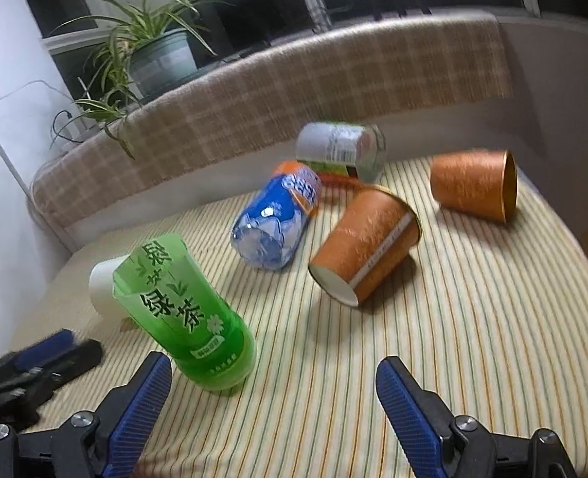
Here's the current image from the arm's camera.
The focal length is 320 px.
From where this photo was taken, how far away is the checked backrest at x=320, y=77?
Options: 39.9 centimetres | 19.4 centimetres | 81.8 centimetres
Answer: 39.9 centimetres
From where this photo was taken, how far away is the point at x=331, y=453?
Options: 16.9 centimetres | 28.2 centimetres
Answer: 16.9 centimetres
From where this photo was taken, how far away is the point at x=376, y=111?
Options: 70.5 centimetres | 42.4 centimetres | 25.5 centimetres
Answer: 42.4 centimetres
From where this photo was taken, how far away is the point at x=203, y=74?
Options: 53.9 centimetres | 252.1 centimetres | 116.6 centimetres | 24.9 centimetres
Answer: 53.9 centimetres
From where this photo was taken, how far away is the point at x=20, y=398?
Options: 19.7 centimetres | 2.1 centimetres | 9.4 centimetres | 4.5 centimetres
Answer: 9.4 centimetres
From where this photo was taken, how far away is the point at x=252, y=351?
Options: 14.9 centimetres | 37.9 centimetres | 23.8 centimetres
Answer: 23.8 centimetres
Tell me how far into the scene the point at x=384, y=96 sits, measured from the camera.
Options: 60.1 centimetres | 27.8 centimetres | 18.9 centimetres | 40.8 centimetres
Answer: 40.8 centimetres
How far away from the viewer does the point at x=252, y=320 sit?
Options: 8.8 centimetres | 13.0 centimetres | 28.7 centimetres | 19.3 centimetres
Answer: 28.7 centimetres
